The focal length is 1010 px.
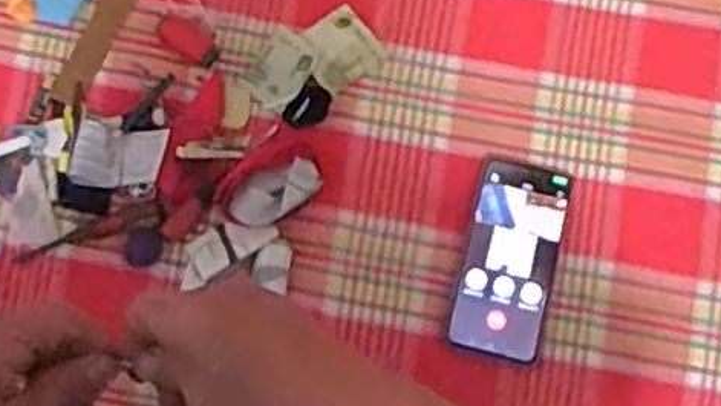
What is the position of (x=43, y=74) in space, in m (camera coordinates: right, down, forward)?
(-0.274, -0.111, 0.858)

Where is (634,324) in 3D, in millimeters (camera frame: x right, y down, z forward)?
(220, 97, 818)

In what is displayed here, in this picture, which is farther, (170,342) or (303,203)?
(303,203)

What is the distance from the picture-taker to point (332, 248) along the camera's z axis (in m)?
0.835

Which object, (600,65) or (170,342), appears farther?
(600,65)

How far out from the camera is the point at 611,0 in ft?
2.931

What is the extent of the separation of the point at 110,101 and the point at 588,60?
41.5 cm

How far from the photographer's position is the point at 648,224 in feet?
2.757

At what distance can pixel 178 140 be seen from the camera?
83.9cm

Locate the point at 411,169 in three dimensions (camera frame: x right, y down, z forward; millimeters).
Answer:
(42, -28, 846)

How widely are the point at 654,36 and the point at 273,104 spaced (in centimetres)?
33.8

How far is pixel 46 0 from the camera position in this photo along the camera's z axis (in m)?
0.868

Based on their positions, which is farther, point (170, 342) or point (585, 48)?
point (585, 48)

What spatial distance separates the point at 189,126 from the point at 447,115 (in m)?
0.221

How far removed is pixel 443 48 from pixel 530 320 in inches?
9.71

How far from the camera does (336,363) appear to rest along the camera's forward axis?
1.435 ft

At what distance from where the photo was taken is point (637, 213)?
33.18 inches

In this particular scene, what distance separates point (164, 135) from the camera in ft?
2.743

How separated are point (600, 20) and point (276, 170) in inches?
12.62

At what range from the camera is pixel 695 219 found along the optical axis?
2.766 ft

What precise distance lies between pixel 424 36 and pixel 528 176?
0.154 metres
